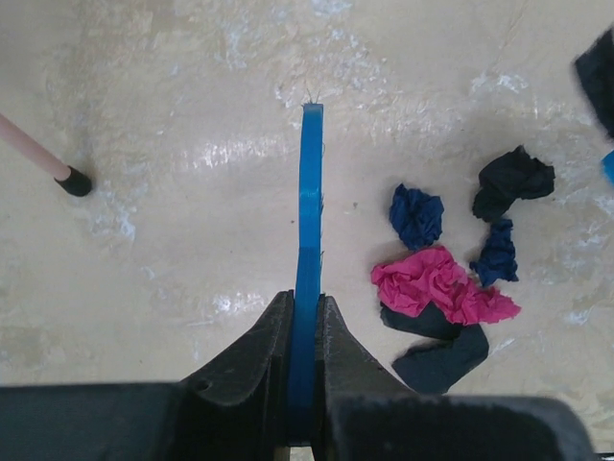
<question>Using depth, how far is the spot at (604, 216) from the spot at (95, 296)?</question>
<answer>approx. 0.456 meters</answer>
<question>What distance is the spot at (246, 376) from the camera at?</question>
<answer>approx. 0.078 meters</answer>
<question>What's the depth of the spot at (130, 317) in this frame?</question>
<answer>approx. 0.388 meters</answer>
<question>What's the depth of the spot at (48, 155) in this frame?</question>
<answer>approx. 0.320 meters</answer>
